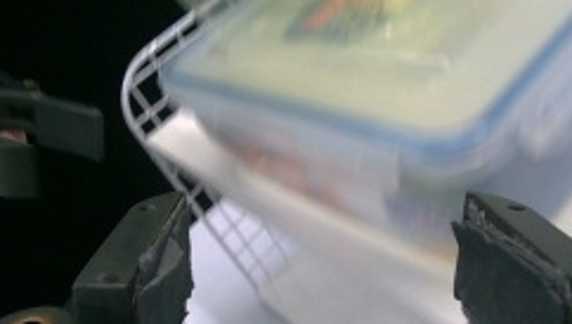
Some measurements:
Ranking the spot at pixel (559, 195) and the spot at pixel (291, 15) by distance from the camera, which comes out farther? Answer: the spot at pixel (291, 15)
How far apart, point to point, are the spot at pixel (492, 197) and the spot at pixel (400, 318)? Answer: 12.5 inches
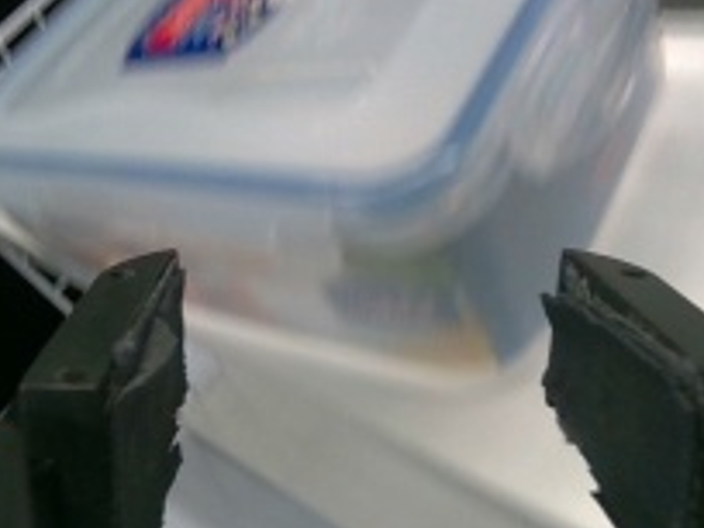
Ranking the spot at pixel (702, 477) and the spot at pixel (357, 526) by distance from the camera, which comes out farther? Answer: the spot at pixel (357, 526)
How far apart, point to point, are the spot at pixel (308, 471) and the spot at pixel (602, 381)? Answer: 13.3 inches
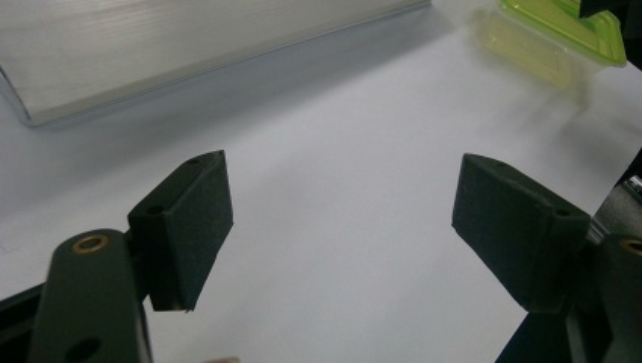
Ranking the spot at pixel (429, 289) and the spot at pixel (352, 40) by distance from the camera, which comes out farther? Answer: the spot at pixel (352, 40)
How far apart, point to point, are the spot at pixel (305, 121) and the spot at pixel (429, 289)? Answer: 5.8 inches
